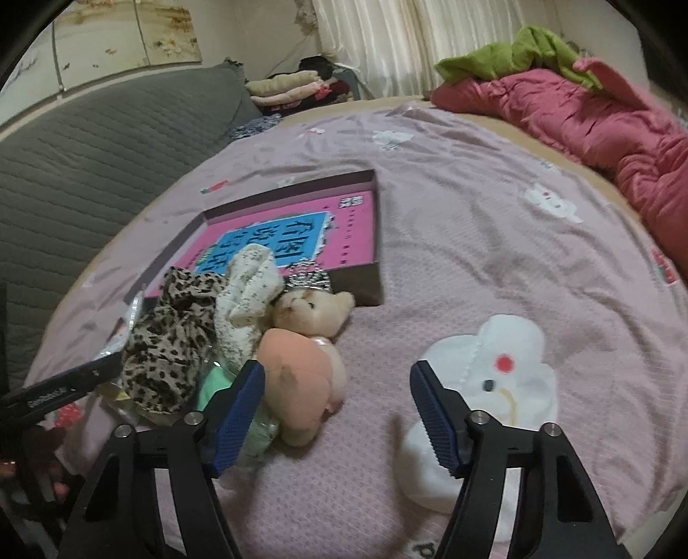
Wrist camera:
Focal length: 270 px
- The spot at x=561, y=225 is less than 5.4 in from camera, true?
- no
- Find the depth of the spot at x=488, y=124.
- 23.3 in
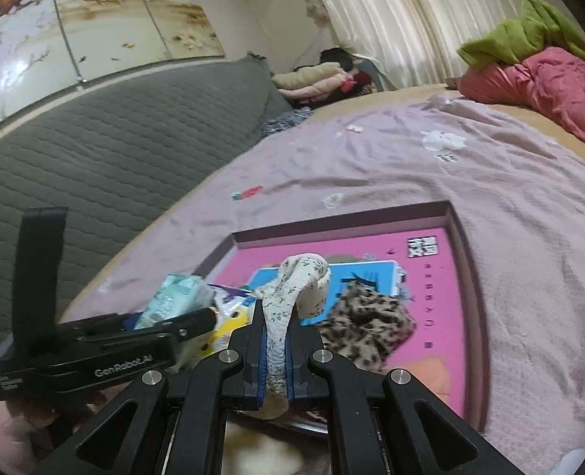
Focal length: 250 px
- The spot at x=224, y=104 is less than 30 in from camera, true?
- no
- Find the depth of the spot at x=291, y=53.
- 84.7 in
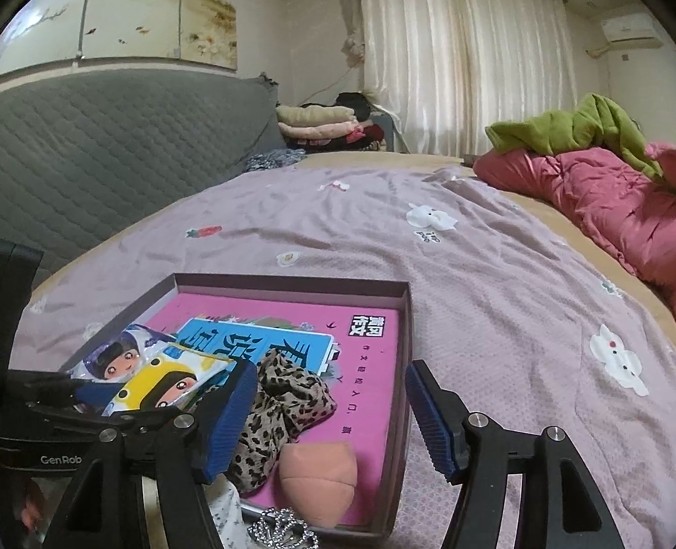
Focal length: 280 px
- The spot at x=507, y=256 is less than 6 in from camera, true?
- no
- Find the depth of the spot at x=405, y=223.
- 18.2 in
